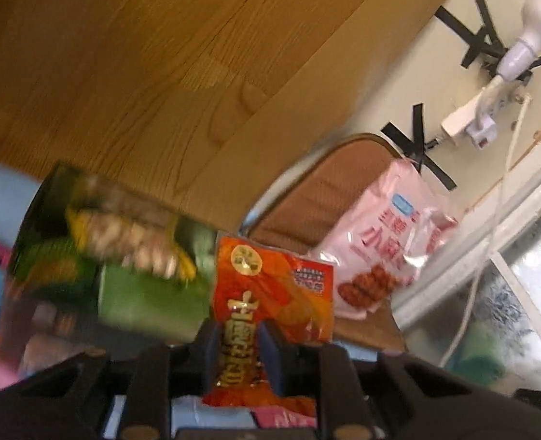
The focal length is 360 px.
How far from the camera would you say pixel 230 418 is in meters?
0.259

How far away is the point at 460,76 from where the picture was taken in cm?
42.3

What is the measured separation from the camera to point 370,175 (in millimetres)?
474

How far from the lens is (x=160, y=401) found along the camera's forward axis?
0.068 meters

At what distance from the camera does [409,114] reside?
44.9 cm

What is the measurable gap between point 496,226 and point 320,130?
0.470 meters

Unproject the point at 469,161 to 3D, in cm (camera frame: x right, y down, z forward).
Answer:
(34.6, -10.6, 54.9)

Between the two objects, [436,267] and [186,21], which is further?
[436,267]

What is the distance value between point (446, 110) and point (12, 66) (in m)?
0.536

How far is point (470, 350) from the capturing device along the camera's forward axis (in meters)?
0.604

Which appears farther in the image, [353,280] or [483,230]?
[483,230]

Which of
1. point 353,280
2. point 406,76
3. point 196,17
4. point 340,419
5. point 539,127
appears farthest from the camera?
point 539,127

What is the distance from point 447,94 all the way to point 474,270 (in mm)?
380

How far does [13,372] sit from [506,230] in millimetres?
783

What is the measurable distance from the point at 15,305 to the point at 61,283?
1.16 inches

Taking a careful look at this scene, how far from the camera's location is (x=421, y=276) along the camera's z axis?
0.703 metres

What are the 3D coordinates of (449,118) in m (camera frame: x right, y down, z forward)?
(0.252, -0.145, 0.447)

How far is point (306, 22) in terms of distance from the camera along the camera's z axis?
0.311 m

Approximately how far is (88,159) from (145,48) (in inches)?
5.73

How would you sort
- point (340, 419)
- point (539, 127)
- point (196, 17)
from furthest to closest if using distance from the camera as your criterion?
point (539, 127)
point (196, 17)
point (340, 419)

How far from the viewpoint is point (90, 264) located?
0.652ft

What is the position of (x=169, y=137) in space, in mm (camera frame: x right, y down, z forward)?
(-110, -91, 378)

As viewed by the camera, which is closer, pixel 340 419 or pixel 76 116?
pixel 340 419
